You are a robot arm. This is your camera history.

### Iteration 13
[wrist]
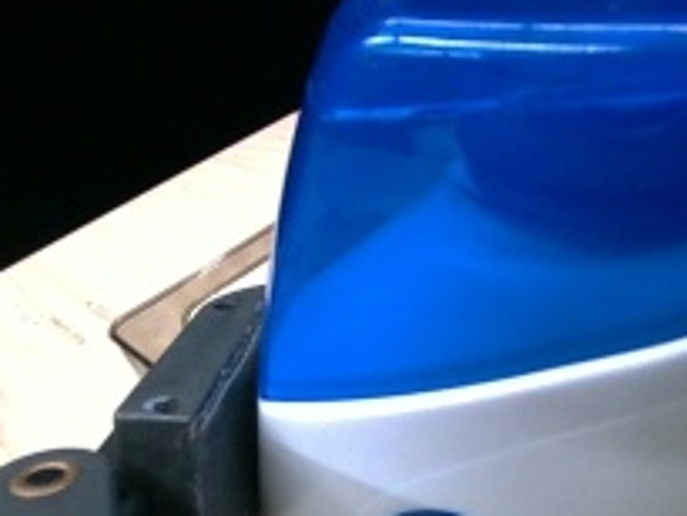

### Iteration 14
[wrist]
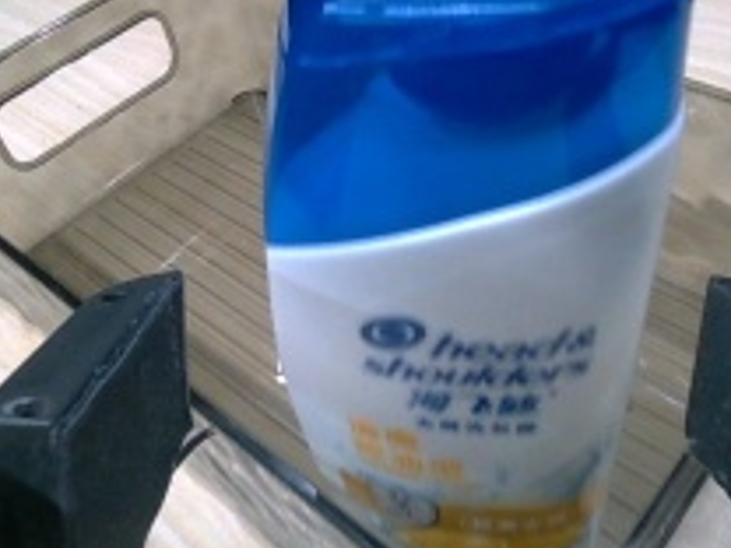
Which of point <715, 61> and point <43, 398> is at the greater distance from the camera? Point <715, 61>
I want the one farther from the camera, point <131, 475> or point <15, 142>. Point <15, 142>
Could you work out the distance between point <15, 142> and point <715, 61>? 326 mm
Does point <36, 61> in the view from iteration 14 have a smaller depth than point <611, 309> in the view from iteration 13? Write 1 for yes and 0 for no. 0
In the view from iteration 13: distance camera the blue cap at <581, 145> 53 mm
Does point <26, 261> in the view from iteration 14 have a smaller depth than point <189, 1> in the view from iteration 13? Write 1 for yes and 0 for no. 1
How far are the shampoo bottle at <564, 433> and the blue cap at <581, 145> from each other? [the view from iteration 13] 26 mm
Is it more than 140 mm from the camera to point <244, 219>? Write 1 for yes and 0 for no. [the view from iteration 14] 1
